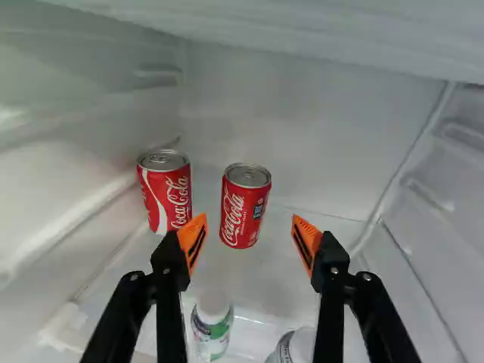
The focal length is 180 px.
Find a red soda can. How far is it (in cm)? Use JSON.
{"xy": [245, 206], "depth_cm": 20.8}
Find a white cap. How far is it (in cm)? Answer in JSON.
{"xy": [213, 305], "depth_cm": 21.6}
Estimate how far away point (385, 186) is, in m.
0.303
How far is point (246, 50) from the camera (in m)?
0.235
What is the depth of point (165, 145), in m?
0.266
